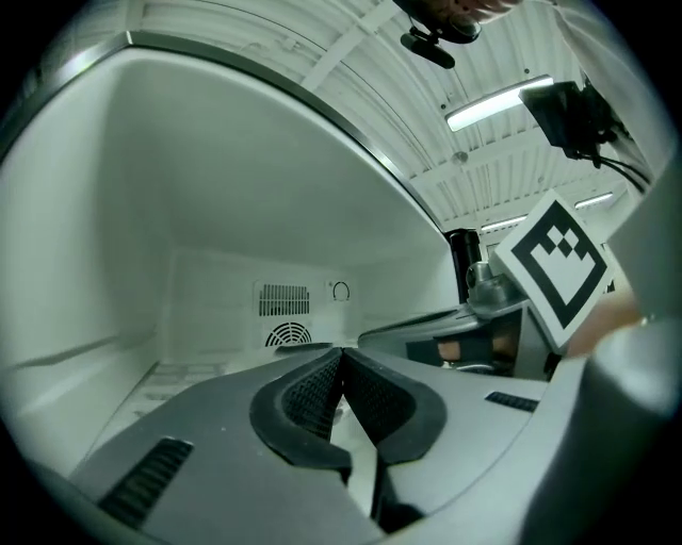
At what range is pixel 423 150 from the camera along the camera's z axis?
2252 mm

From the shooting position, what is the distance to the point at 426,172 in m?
2.723

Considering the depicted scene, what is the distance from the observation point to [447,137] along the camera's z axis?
193.3cm

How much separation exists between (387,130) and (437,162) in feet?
4.106

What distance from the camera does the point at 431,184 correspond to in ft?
9.024

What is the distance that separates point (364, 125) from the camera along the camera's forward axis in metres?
1.860

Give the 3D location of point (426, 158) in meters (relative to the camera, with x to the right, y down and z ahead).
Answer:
(1.518, -2.091, 2.405)

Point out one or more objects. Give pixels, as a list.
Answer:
- plate (291, 347)

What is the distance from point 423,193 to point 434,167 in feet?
2.394

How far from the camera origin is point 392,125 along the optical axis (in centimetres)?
183.7

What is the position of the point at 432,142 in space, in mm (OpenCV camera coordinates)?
(1475, -2178, 2065)

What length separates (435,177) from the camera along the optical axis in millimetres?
2652

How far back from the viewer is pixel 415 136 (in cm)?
200.7
